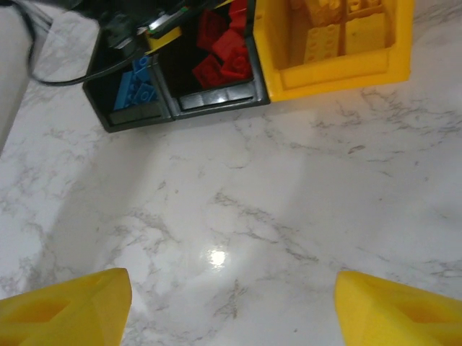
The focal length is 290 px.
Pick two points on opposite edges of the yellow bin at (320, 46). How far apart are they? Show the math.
Physical size ≈ 12.3 cm
Edges: (258, 50), (410, 50)
Size in the image = 410 − 258 = 152 px
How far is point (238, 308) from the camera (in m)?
0.262
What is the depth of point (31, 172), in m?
0.512
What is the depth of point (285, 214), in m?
0.270
